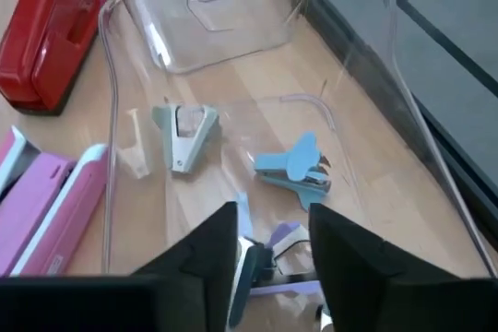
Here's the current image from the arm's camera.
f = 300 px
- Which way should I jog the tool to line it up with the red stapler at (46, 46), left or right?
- Left.
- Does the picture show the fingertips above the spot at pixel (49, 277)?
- Yes.
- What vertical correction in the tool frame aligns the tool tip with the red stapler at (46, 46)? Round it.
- 0.06m up.
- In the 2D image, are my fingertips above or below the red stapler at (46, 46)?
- Below.
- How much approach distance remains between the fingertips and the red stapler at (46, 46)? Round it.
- Roughly 0.16m.
